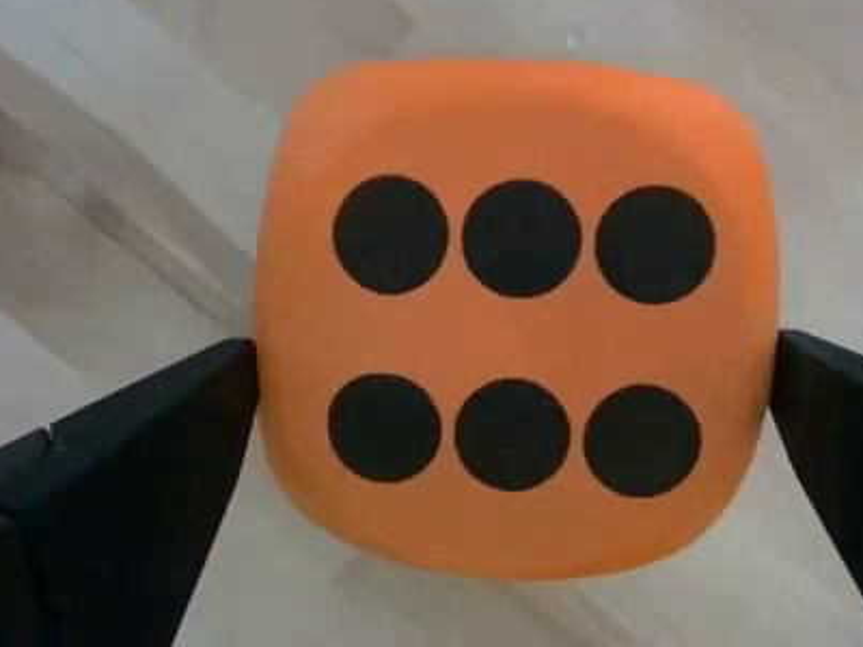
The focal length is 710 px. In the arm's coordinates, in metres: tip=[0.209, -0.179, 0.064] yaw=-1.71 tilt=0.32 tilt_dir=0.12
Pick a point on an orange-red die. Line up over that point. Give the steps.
Orange-red die: pixel (514, 320)
Going straight down, the gripper lands at: (528, 372)
Error right in the picture ≈ -0.002 m
Error up in the picture ≈ 0.009 m
Picture right, in the arm's axes = (cos(yaw), sin(yaw)) = (cos(-1.71), sin(-1.71)) = (-0.139, -0.990)
Picture up, in the arm's axes = (-sin(yaw), cos(yaw)) = (0.990, -0.139)
Move = error right × picture right + error up × picture up = -0.002 × (-0.139, -0.990) + 0.009 × (0.990, -0.139) = (0.009, 0.001) m
Goal = tip + move = (0.209, -0.179) + (0.009, 0.001) = (0.218, -0.178) m
Length of the move = √(0.009² + 0.001²) = 0.009 m
Lined up to begin with (within 0.02 m)? 0.009 < 0.02, so yes
